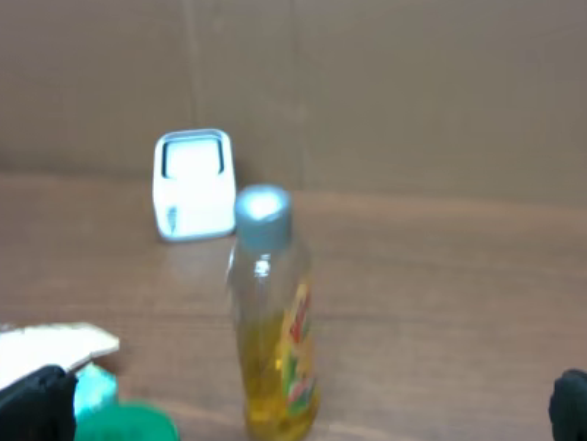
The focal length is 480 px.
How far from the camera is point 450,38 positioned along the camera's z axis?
0.533 meters

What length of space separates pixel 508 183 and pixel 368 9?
0.912 feet

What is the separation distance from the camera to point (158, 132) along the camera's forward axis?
2.266 ft

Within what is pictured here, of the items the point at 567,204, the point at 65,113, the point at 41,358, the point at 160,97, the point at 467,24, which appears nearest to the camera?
the point at 41,358

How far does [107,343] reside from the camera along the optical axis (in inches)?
14.34

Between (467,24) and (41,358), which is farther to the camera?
(467,24)

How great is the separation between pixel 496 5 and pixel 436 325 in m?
0.359

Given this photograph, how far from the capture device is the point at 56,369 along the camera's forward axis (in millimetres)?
92

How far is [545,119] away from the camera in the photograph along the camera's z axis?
1.787 ft

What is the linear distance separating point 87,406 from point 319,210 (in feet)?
1.231

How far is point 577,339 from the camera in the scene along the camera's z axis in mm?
369

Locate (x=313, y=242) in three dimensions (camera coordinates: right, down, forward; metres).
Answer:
(0.024, 0.024, 0.533)

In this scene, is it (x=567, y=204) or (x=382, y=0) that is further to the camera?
(x=567, y=204)

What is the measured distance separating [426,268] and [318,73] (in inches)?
11.05

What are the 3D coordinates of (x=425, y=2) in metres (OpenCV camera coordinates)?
(0.149, -0.246, 0.523)

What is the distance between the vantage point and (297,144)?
64.4 centimetres

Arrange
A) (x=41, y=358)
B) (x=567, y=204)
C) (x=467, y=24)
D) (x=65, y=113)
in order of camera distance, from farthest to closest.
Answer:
(x=65, y=113)
(x=567, y=204)
(x=467, y=24)
(x=41, y=358)

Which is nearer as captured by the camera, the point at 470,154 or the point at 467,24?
the point at 467,24

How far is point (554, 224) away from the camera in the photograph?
0.535 metres

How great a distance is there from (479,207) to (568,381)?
0.533 m

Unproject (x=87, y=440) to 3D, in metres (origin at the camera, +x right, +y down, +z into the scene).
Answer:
(-0.093, 0.100, 0.222)

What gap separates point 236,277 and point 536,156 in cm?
46.5

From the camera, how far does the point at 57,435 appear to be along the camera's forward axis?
0.301 feet
